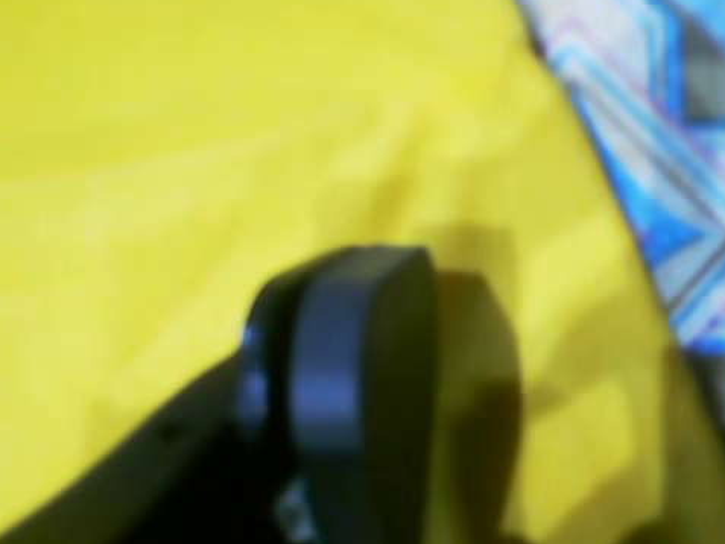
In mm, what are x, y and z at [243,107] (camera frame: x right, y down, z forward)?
(-17, -26, 143)

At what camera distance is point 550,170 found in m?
0.132

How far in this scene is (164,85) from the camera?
0.480ft

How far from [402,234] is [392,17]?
0.035 meters

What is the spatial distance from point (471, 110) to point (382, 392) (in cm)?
6.4

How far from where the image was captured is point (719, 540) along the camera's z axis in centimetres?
11.7

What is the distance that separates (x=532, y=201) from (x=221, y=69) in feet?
0.175

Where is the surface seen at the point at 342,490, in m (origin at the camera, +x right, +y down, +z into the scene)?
(-0.002, 0.022, 0.084)

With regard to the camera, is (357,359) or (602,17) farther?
(602,17)

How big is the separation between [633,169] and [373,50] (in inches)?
1.80

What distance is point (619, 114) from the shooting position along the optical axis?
0.432 feet

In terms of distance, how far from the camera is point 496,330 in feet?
0.425

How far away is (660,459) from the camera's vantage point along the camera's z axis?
0.121m

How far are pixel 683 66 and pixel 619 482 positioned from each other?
68mm

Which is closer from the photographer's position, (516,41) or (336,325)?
(336,325)

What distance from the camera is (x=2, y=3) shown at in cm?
15.3

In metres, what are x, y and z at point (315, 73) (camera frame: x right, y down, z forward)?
(-0.006, -0.031, 0.142)

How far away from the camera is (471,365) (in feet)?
0.424

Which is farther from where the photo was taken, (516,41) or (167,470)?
(516,41)

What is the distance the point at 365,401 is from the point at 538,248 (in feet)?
0.192

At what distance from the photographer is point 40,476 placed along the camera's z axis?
13.8 centimetres
